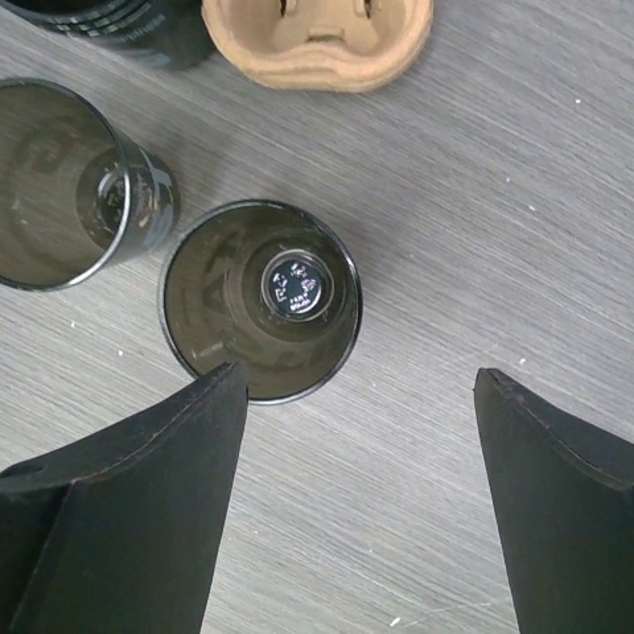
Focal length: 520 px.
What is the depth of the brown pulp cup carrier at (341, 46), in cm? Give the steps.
True size ≈ 9.5 cm
Endpoints: (217, 46), (423, 46)
Size in the image = 423 − 217 = 206 px
Distance = focal length × true size / size in the image = 520 × 9.5 / 206 = 24.0 cm
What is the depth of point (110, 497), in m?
0.072
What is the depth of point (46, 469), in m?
0.073
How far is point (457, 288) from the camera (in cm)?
31.0
